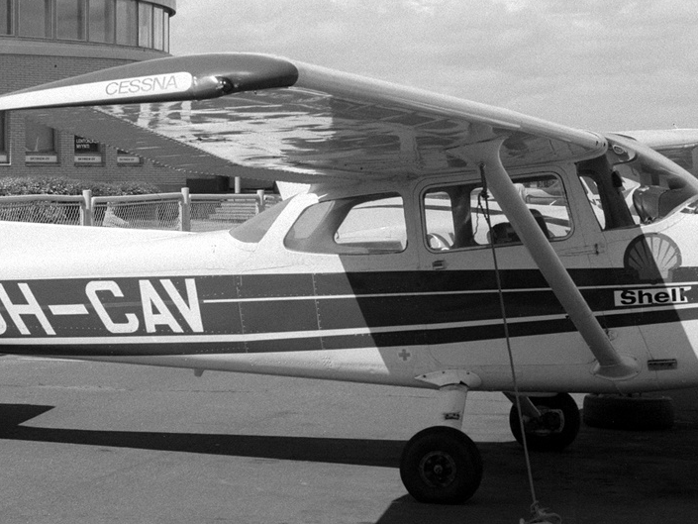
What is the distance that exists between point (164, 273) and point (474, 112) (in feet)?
9.33

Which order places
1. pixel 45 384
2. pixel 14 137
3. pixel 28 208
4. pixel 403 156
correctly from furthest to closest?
pixel 14 137, pixel 28 208, pixel 45 384, pixel 403 156

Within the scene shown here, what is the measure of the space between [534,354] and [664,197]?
4.22 ft

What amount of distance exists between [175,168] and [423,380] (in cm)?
205

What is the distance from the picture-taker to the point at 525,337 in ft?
29.8

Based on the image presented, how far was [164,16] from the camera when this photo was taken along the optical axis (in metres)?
50.8

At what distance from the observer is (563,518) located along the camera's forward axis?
8161 mm

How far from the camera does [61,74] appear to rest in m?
44.8

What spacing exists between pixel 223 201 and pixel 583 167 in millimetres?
21878

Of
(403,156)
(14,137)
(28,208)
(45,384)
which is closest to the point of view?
(403,156)

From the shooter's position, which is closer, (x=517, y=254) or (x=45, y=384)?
(x=517, y=254)

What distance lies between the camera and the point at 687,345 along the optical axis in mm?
8937

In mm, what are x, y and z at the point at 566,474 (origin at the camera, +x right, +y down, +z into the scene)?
(1416, 1386, 9508)

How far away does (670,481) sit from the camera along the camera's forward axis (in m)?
9.27

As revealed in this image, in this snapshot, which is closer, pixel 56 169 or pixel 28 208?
pixel 28 208

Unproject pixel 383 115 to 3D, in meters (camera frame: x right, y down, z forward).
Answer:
(0.17, -0.74, 7.39)

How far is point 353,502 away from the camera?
8572 mm

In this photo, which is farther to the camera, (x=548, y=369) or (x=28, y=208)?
(x=28, y=208)

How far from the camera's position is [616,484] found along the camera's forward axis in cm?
916

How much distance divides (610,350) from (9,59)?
37863 mm

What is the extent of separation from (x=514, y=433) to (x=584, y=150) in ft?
8.37

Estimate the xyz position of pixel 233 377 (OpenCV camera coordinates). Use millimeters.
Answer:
(-1128, 1128, 14148)

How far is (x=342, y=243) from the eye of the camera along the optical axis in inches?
374
